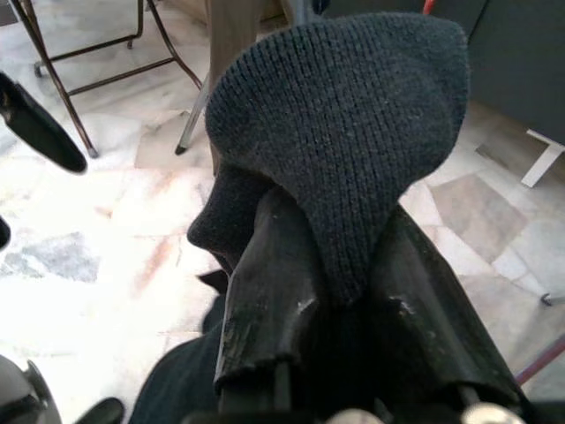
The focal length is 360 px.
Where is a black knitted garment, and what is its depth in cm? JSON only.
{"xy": [342, 110], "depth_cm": 6.1}
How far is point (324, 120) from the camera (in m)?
0.062
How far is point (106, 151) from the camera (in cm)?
112.3
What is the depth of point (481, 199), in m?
1.035
